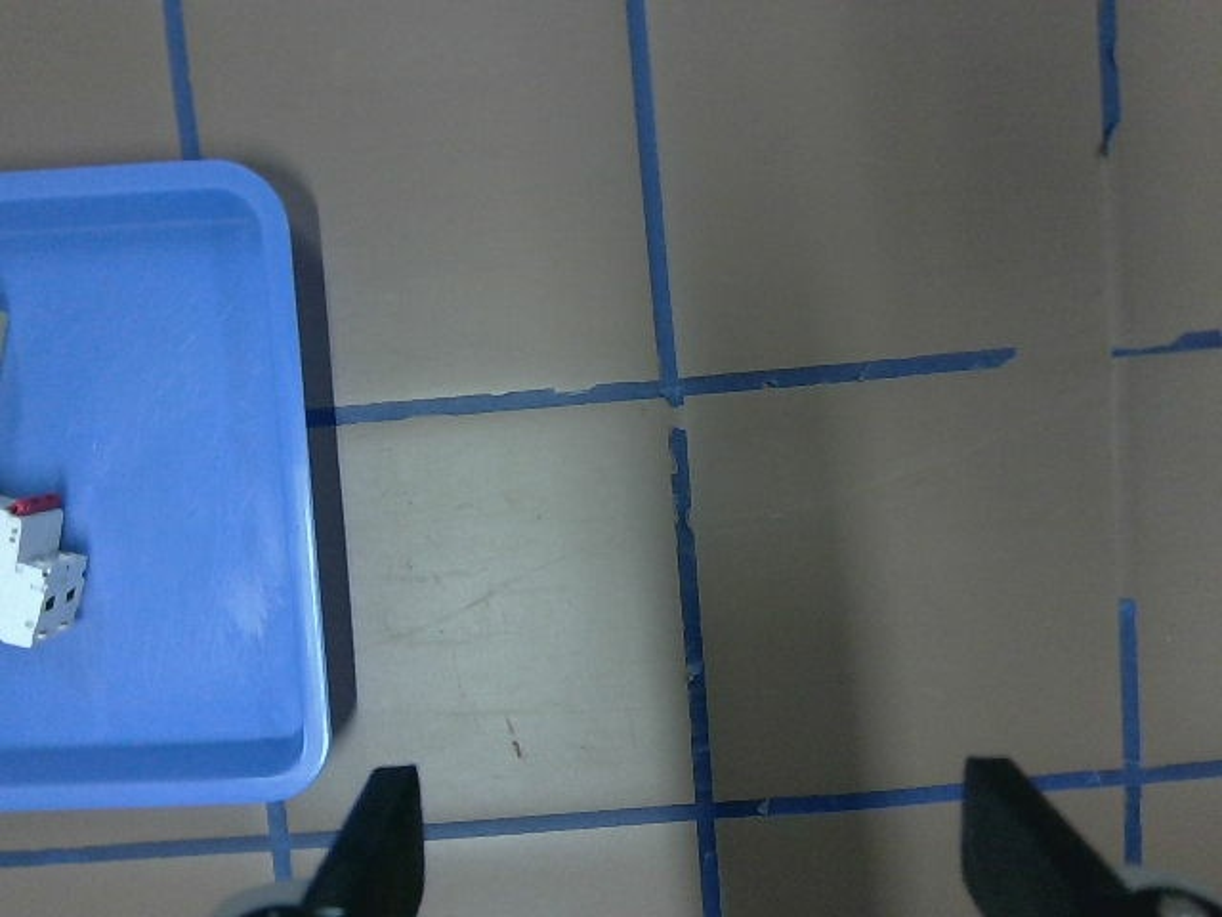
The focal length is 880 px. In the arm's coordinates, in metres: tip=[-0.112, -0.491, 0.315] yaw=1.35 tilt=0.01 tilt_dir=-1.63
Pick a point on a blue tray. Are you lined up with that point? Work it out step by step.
Blue tray: at (149, 373)
Spot straight below the gripper: (646, 504)
Error right in the picture ≈ -0.264 m
Error up in the picture ≈ 0.074 m
Picture right, in the arm's axes = (cos(yaw), sin(yaw)) = (cos(1.35), sin(1.35)) = (0.219, 0.976)
Picture up, in the arm's axes = (-sin(yaw), cos(yaw)) = (-0.976, 0.219)
Move = error right × picture right + error up × picture up = -0.264 × (0.219, 0.976) + 0.074 × (-0.976, 0.219) = (-0.130, -0.241) m
Target = tip + move = (-0.112, -0.491) + (-0.130, -0.241) = (-0.242, -0.732) m
Length of the move = √((-0.130)² + (-0.241)²) = 0.274 m
Lined up (within 0.02 m)? 0.274 ≥ 0.02, so no
